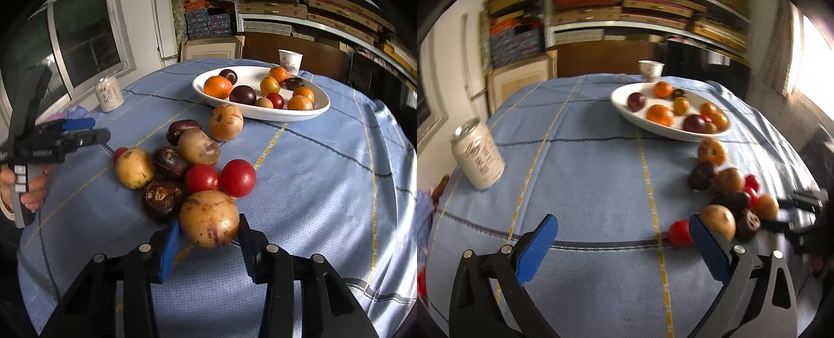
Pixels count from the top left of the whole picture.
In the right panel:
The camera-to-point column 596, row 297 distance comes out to 10.4 centimeters.
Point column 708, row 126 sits 24.3 centimeters from the camera.
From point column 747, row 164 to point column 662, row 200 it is 20.1 centimeters.
